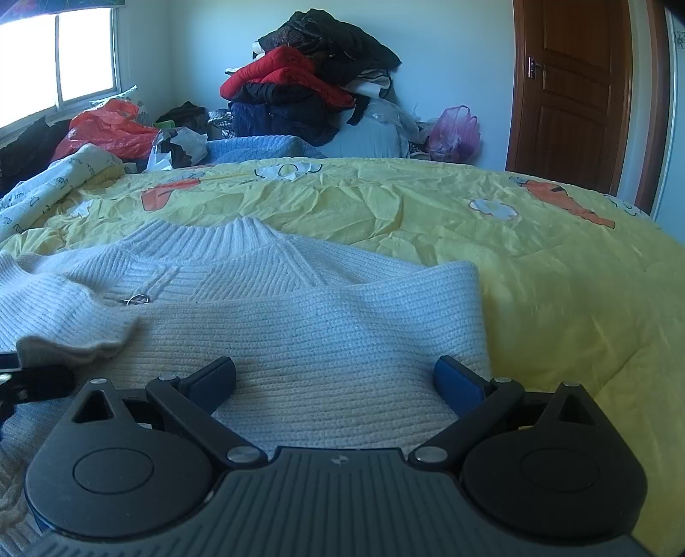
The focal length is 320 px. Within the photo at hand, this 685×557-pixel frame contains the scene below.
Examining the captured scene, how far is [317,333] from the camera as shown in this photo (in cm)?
15.3

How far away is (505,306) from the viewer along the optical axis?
0.184 metres

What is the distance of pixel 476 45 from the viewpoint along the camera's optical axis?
4.655 feet

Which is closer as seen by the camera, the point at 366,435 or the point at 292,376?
the point at 366,435

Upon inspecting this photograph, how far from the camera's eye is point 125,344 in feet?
0.500

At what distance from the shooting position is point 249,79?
133.2 centimetres

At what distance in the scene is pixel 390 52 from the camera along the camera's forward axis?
5.242ft

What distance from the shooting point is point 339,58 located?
1.409 metres

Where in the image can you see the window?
(86, 56)

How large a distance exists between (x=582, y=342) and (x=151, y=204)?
48.2 cm

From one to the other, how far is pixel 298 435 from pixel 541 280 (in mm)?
198

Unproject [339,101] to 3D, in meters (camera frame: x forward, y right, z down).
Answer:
(1.438, 0.021, -0.933)

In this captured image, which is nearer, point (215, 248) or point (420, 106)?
point (215, 248)

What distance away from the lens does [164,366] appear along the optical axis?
0.471 feet

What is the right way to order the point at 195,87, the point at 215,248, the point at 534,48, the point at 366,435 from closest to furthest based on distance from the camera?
the point at 366,435, the point at 215,248, the point at 534,48, the point at 195,87

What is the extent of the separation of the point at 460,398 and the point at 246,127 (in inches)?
58.34

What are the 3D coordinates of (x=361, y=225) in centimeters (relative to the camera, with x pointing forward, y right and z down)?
(28.5, 2.3, -5.3)

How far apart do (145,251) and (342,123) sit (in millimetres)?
1490
